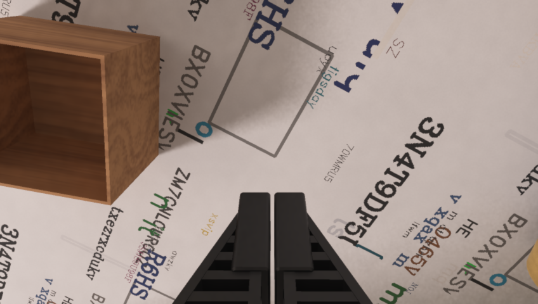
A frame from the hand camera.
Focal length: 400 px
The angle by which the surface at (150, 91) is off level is 90°.
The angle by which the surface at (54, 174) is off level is 90°.
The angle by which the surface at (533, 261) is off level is 76°.
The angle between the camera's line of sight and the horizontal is 66°.
